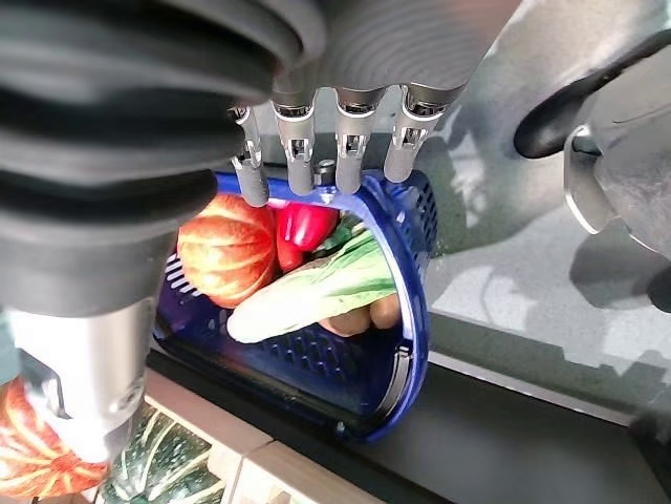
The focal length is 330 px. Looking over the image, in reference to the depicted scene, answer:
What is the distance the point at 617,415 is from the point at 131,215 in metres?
0.843

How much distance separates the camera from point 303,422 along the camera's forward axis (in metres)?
0.450

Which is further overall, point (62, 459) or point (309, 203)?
point (62, 459)

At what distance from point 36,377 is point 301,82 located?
90mm

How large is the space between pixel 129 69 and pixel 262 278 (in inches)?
20.84

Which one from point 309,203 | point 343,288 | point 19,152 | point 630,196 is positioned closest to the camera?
point 19,152

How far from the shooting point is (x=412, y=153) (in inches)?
6.22

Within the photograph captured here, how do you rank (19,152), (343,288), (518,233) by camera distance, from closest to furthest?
1. (19,152)
2. (343,288)
3. (518,233)

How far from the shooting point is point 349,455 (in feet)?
1.349

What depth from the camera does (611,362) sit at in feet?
2.063

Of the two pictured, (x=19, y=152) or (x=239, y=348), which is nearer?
(x=19, y=152)

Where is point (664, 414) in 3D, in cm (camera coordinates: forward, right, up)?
(57.3, 61.0, -25.8)

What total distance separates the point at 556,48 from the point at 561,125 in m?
0.120

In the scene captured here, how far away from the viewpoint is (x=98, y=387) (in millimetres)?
64

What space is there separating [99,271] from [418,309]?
32.1cm

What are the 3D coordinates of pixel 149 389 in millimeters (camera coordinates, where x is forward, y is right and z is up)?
(499, -251, -181)

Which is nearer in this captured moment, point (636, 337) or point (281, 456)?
point (281, 456)

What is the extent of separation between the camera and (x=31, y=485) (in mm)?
489

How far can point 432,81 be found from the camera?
9.6cm

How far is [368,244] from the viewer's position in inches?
18.31

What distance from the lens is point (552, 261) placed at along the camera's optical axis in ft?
2.038

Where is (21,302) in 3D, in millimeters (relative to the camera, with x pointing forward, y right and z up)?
(51, -45, -5)

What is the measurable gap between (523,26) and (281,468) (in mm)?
702
